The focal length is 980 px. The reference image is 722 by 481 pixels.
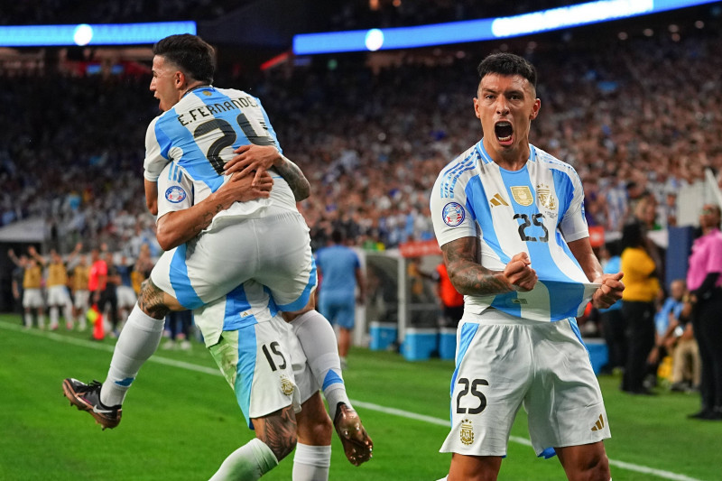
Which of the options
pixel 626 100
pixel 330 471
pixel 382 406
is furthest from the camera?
pixel 626 100

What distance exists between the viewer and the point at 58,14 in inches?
1526

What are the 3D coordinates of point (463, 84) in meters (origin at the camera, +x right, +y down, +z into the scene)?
(3.75, -5.72, 36.03)

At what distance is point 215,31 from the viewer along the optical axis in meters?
36.3

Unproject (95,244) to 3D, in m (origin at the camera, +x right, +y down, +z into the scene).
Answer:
(-8.79, 0.12, 32.53)

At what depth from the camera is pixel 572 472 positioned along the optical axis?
12.7 ft

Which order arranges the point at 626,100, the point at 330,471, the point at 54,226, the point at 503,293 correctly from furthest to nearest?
the point at 54,226 > the point at 626,100 > the point at 330,471 > the point at 503,293

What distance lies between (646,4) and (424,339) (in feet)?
49.5

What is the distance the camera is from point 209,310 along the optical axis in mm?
4281

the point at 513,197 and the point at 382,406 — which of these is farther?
the point at 382,406

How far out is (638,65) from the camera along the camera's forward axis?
30.3 meters

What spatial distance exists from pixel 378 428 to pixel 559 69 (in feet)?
86.2

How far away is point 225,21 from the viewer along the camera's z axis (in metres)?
36.5

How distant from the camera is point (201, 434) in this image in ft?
28.6

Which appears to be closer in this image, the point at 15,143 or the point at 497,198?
the point at 497,198

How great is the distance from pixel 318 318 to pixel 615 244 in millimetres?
10694

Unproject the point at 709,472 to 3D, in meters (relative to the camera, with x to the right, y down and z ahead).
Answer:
(2.59, 1.72, 7.31)

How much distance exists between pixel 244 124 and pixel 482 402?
1.59 m

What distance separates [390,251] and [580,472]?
16387mm

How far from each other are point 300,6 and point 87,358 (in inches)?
978

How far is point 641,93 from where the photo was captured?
28.2 metres

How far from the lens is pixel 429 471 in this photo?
7199 mm
